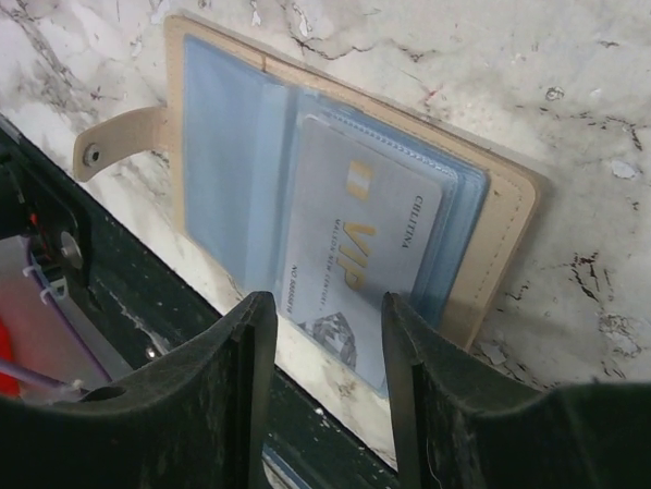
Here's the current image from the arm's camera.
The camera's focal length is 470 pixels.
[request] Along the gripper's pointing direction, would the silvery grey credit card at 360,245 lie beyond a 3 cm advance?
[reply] no
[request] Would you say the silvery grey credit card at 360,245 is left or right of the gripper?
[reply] right
